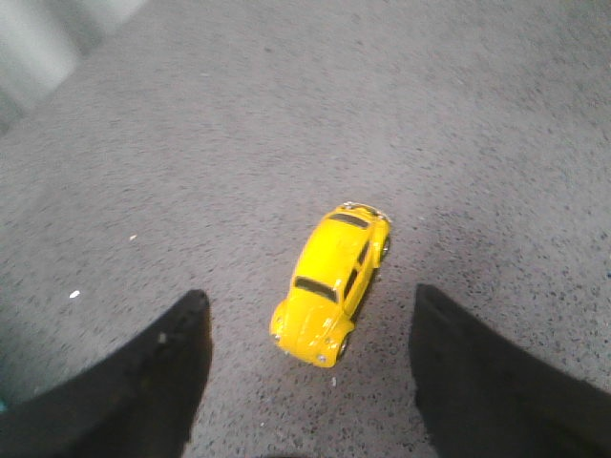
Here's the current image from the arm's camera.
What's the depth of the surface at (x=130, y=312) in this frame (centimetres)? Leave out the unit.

34.3

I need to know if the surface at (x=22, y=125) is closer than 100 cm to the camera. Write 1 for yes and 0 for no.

1

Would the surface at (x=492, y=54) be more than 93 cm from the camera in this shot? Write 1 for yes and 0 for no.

0

